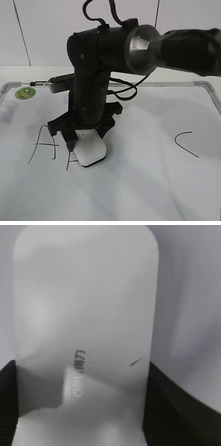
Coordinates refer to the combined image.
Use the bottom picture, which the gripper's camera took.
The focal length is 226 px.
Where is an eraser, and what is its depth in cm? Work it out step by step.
Location: (82, 335)
Edges: (16, 334), (152, 335)
Apparent size = sqrt((152 - 16)^2 + (335 - 334)^2) = 136 px
True size ≈ 5.8 cm
Depth = focal length * true size / apparent size = 226 * 5.8 / 136 = 9.6 cm
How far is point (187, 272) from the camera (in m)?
0.116
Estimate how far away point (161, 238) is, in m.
0.113
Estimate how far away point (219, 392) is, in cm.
13.2
